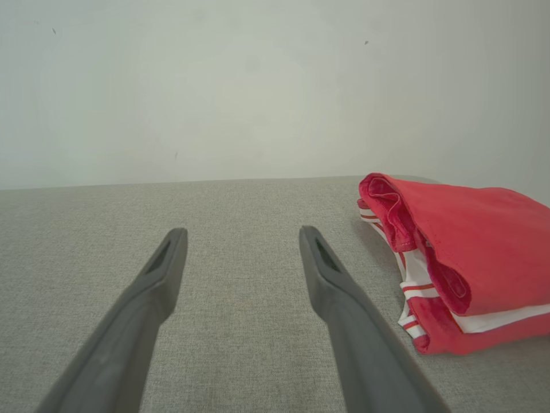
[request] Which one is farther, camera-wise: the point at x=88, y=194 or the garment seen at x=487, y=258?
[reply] Probably the point at x=88, y=194.
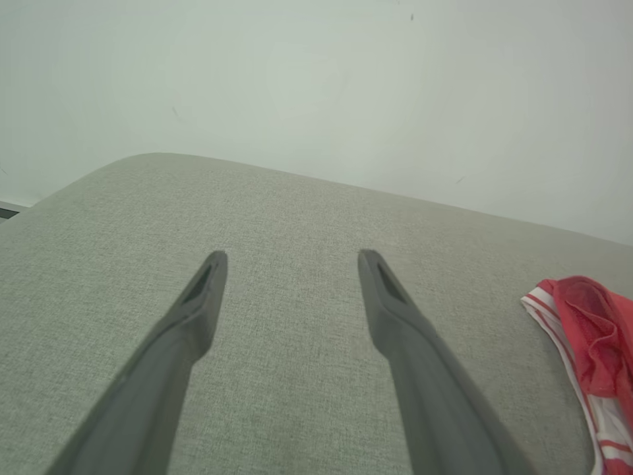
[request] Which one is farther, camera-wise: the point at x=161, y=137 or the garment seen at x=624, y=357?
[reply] Probably the point at x=161, y=137.
